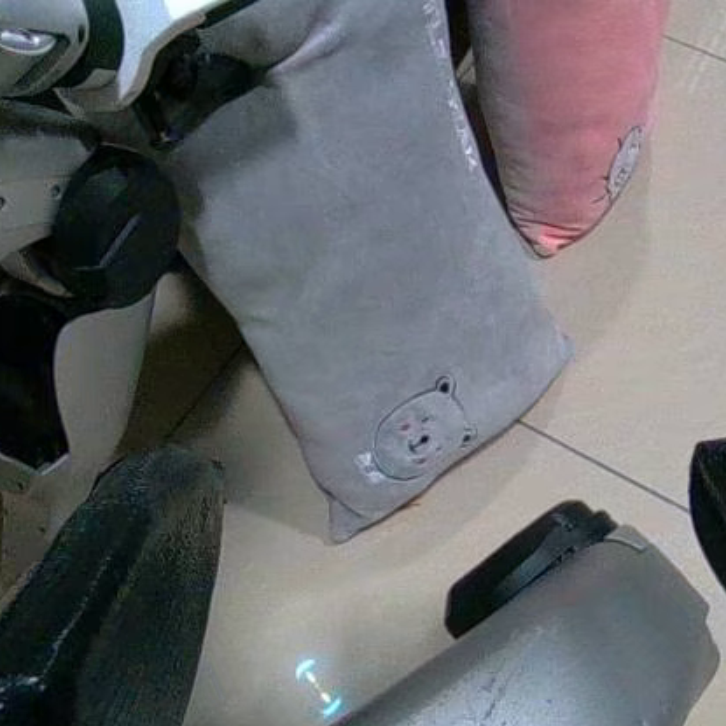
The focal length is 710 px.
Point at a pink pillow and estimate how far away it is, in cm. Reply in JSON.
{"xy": [565, 65], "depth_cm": 54.2}
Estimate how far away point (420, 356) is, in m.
0.498
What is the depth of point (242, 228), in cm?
42.2
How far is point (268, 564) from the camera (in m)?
0.579
